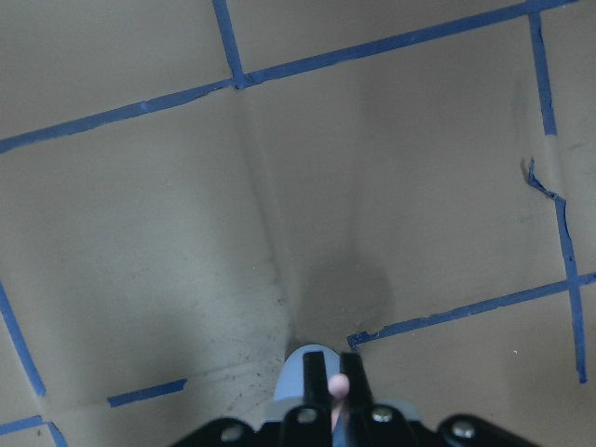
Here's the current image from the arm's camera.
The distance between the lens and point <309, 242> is 36.8 centimetres.
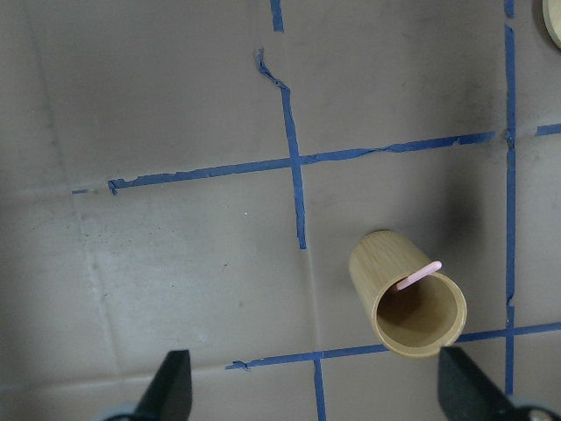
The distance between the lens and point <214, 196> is 45.1 centimetres.
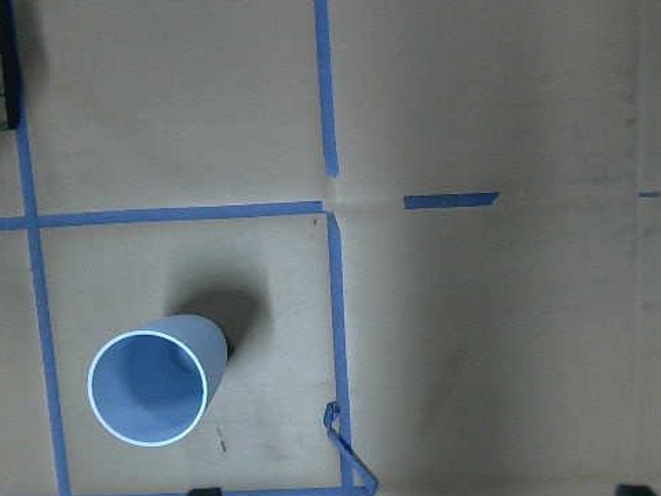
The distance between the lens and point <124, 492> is 55.0 centimetres.
